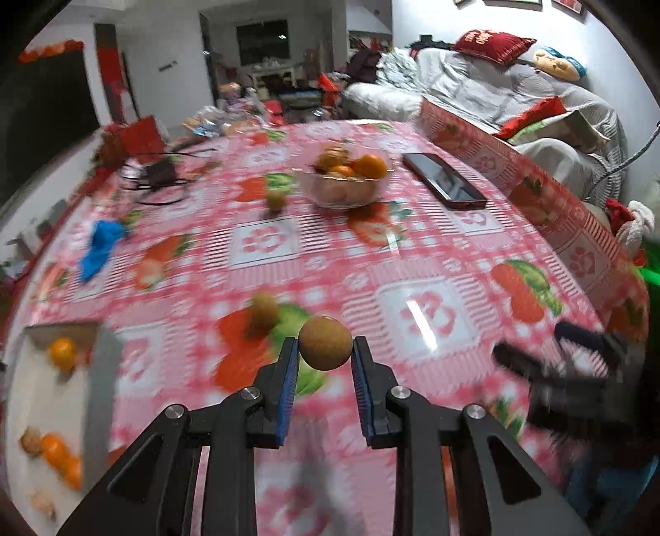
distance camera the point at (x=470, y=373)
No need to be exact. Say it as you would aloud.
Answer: Six inches
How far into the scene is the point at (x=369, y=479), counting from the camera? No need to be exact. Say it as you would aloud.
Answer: Five inches
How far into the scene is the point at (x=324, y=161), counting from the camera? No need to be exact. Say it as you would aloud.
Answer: Eleven inches
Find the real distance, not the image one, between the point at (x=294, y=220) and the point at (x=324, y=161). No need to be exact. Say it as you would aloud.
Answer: Four inches
